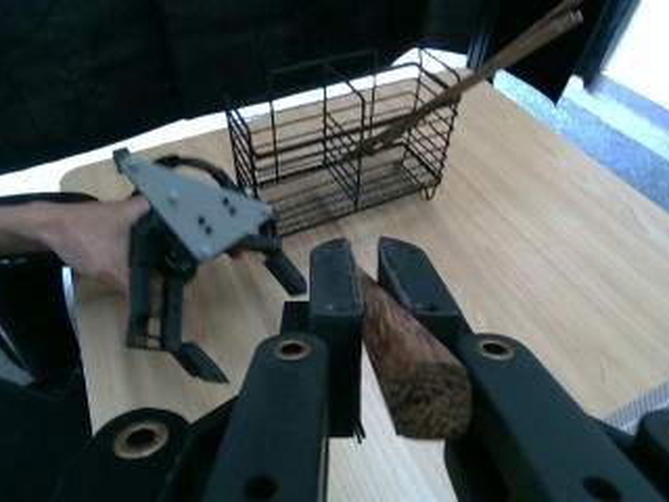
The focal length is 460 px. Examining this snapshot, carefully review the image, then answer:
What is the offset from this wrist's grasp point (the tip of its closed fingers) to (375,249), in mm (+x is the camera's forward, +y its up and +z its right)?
(350, 7, 35)

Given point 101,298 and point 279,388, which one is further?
point 101,298

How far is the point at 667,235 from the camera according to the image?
478 millimetres

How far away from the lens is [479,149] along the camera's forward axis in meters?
0.572

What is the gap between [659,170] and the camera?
1.544 metres

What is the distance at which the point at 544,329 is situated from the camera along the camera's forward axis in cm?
40.2

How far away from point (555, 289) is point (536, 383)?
40.8 centimetres

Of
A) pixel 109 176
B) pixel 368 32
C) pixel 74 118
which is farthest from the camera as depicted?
pixel 368 32

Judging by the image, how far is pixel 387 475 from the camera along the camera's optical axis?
1.060 feet

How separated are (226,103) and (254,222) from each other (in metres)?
0.149

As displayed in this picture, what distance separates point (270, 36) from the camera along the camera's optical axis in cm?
129.8

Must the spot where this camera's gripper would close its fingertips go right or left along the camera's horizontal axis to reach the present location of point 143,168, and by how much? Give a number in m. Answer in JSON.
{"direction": "left", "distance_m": 0.113}

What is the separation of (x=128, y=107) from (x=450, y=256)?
1.104 m

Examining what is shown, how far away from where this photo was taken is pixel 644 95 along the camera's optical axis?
1.709 metres

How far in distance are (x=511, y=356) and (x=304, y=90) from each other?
4.696ft

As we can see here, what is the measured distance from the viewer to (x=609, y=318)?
410 mm

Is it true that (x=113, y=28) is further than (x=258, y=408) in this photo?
Yes

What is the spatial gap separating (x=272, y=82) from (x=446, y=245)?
1.109m

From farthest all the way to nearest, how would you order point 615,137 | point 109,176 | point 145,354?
1. point 615,137
2. point 109,176
3. point 145,354

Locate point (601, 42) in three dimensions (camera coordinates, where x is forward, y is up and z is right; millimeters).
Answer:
(1740, 792, 1013)

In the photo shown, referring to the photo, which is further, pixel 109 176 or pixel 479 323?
pixel 109 176

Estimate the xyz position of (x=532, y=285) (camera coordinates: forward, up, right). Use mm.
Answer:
(433, -33, 186)

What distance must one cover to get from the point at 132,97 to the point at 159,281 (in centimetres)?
109.0

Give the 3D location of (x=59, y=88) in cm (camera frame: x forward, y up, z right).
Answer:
(110.1, 40.2, -68.2)

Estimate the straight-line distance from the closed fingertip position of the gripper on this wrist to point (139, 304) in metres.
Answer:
0.226

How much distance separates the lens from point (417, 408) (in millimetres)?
64

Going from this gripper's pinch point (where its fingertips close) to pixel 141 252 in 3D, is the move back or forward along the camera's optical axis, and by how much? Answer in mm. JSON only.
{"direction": "forward", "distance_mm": 182}
